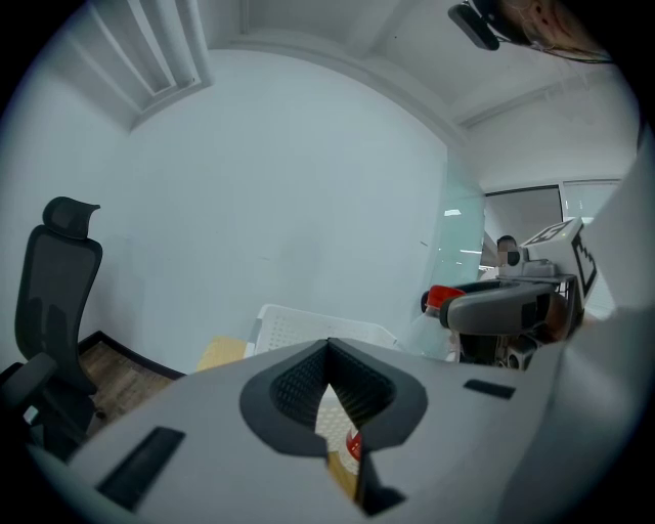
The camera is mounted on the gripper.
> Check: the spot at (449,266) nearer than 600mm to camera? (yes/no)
no
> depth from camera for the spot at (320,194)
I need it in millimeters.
794
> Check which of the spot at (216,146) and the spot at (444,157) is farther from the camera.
spot at (444,157)
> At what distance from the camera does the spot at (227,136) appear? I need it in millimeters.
603
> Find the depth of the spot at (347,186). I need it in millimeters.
831
